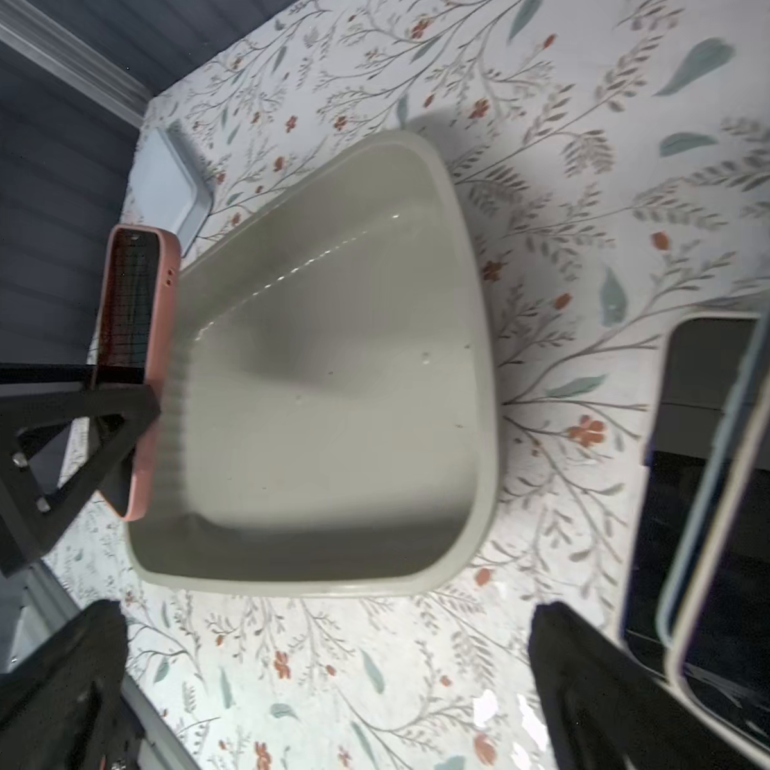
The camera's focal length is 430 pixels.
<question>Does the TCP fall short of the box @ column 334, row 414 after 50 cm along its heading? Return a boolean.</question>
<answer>false</answer>
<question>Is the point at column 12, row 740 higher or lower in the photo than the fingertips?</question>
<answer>lower</answer>
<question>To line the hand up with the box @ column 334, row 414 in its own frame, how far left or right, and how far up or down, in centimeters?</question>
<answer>0.1 to the left / 8.6 down</answer>
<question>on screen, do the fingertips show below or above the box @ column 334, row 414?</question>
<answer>below</answer>
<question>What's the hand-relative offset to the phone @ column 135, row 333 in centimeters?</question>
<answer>10.4 to the left / 0.7 up / 14.7 forward</answer>
